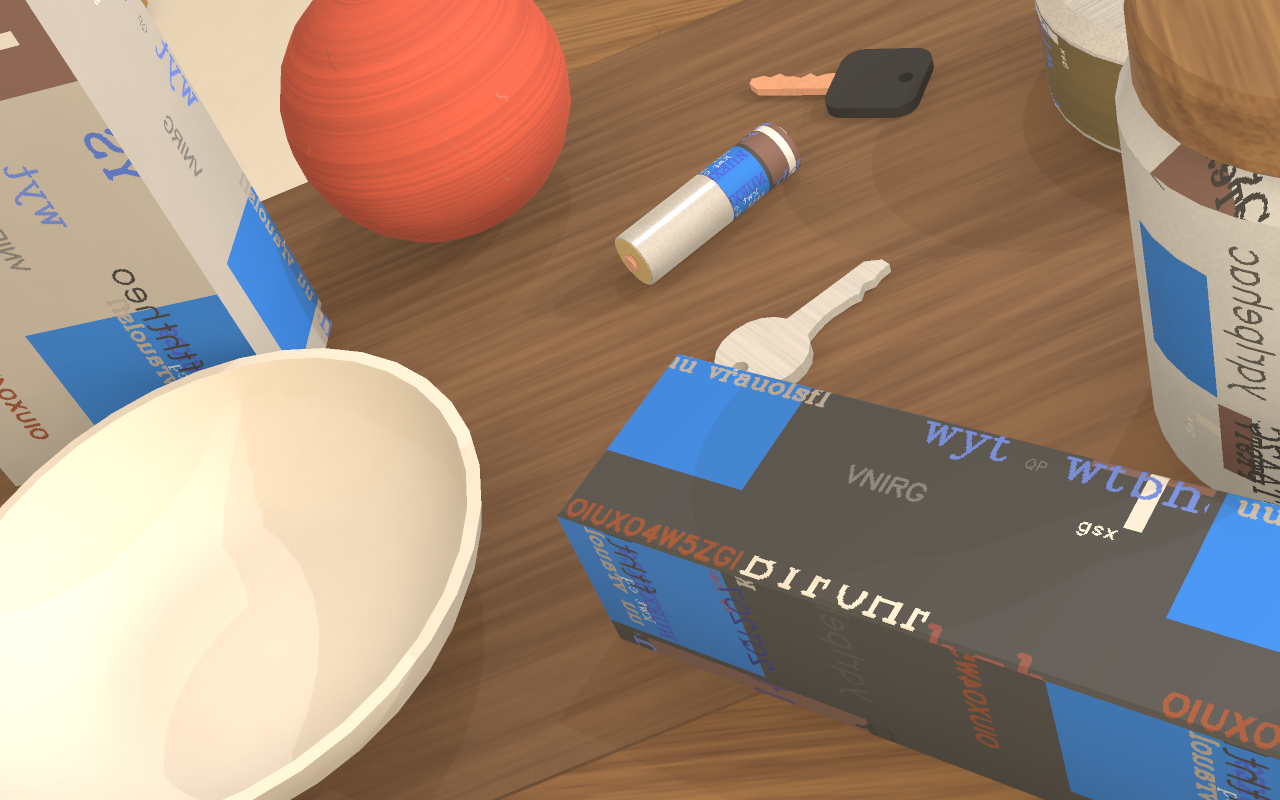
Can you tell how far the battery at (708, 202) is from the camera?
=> ~40.4 cm
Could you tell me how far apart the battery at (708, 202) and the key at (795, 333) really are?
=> ~4.7 cm
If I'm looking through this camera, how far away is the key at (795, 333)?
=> ~37.5 cm
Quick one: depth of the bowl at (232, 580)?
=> ~37.5 cm
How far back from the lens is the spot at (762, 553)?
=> ~28.6 cm
